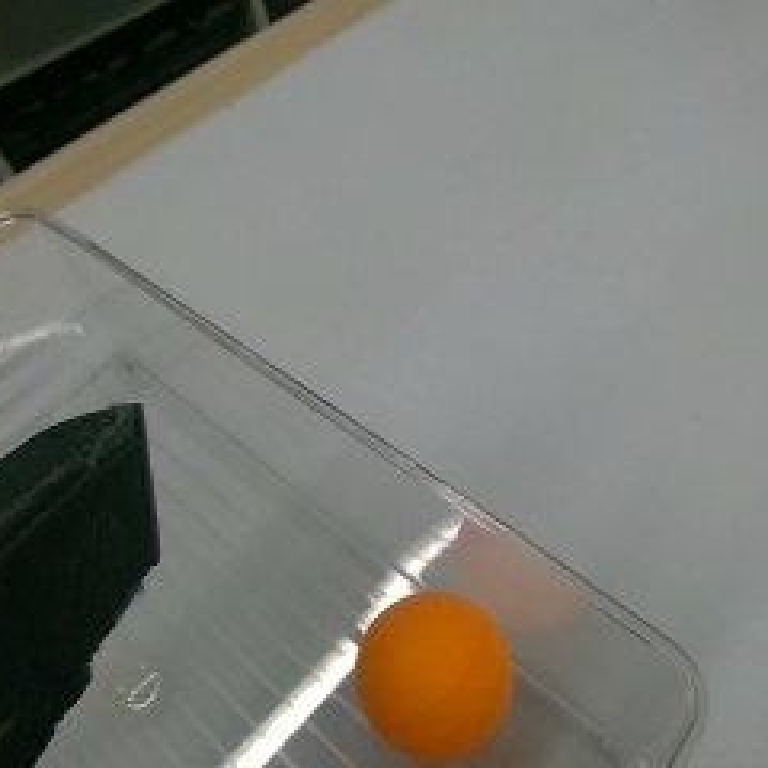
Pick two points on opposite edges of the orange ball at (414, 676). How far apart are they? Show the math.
Real size: about 3.8 cm
Edges: (356, 676), (510, 676)
Size in the image = 510 - 356 = 154 px
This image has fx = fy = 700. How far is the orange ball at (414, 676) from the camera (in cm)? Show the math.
Depth = focal length * real size / size in the image = 700 * 3.8 / 154 = 17.3 cm
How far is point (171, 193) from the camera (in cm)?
37.5
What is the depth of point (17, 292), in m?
0.271
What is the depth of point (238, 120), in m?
0.416
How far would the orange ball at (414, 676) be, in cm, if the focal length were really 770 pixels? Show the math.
Depth = focal length * real size / size in the image = 770 * 3.8 / 154 = 19.0 cm
